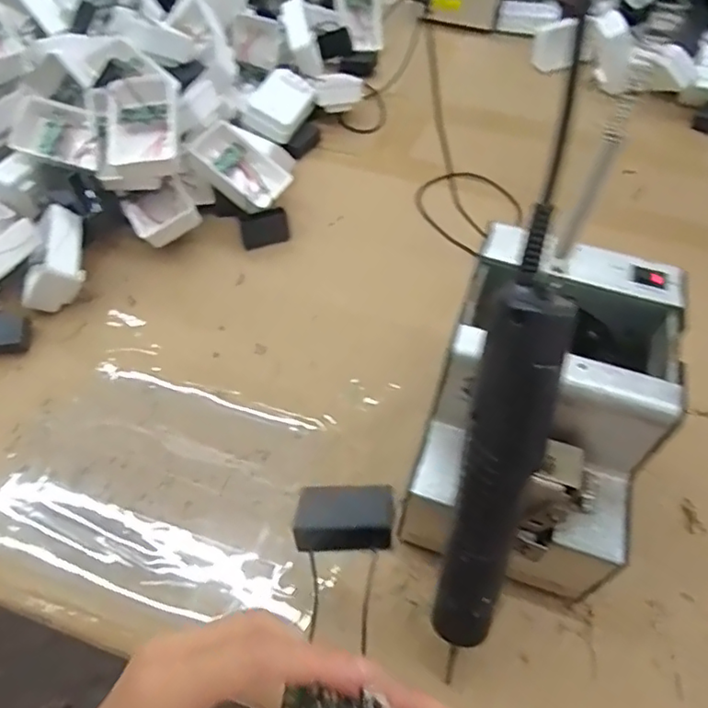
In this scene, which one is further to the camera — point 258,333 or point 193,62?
point 193,62

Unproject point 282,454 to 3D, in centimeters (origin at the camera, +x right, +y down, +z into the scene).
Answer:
(-5.4, 7.7, 43.7)

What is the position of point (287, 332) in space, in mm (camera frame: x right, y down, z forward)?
(-59, -19, 506)

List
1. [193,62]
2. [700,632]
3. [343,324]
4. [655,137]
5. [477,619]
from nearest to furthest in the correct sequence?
[477,619] → [700,632] → [343,324] → [193,62] → [655,137]

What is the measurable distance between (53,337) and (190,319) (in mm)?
115

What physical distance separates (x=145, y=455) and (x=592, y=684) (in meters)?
0.33

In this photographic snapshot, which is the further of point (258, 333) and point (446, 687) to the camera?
point (258, 333)

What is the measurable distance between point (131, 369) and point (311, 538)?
10.24 inches

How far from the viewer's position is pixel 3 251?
19.64 inches

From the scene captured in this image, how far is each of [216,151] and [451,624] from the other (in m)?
0.47

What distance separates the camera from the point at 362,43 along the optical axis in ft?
2.64

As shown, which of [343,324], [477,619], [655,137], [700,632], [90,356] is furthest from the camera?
[655,137]

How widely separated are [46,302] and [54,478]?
16.4 cm

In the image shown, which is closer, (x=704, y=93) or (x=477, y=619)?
(x=477, y=619)

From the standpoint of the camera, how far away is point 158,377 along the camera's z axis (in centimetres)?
46.5

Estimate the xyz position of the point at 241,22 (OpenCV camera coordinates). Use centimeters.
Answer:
(-13.4, -39.5, 68.4)

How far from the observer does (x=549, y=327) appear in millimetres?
250

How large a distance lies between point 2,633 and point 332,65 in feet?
3.55

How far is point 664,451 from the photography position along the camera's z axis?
0.44 meters

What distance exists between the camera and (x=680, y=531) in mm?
409

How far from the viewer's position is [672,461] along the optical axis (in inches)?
17.12

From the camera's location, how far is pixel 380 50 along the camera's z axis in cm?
80.8

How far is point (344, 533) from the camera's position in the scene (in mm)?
278
